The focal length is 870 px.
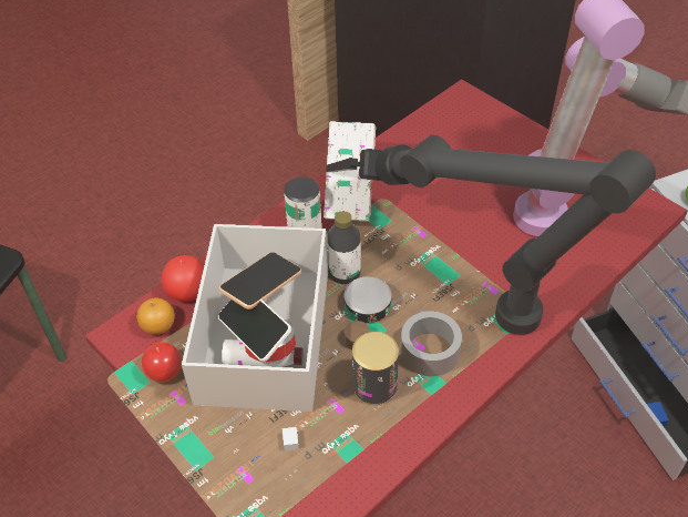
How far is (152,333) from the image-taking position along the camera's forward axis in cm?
152.1

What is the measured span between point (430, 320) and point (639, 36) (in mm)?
571

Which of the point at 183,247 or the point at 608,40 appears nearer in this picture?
the point at 608,40

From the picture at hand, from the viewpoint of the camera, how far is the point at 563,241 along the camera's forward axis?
1316 mm

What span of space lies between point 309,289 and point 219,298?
165 mm

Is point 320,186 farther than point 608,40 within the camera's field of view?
Yes

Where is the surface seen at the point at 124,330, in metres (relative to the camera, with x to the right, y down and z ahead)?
(-0.392, 0.128, 1.554)

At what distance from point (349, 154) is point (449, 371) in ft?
1.49

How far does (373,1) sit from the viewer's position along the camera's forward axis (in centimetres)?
263.5

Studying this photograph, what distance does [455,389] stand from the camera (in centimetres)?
146.0

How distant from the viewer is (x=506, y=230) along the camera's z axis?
5.552 feet

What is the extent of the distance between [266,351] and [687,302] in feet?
4.20

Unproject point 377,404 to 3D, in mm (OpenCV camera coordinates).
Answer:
(55, 242, 1445)

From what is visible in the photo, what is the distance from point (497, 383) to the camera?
1.47 m

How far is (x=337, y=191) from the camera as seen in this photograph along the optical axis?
5.419 feet

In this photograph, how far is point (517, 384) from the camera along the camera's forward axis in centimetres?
253.2

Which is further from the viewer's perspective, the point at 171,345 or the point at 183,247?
the point at 183,247

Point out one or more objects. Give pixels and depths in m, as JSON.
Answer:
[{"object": "phone", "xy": [256, 327], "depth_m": 1.418}, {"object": "box", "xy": [345, 182], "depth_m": 1.650}, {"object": "can", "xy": [303, 203], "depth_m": 1.590}]
